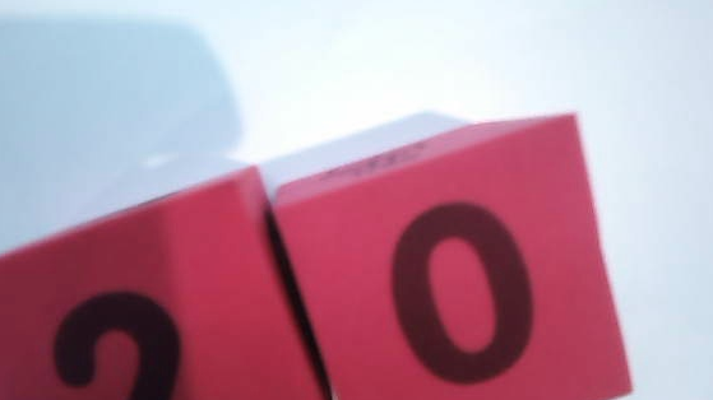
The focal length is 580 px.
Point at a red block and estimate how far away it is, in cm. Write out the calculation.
Pixel: (445, 254)
Endpoints: (315, 335), (597, 243)
Apparent size = sqrt((597 - 315)^2 + (335 - 243)^2) = 297 px
Actual size: about 4.9 cm
Depth = focal length * actual size / apparent size = 580 * 4.9 / 297 = 9.6 cm
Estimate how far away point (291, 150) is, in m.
0.138
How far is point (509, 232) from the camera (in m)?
0.095
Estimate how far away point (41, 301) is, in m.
0.089
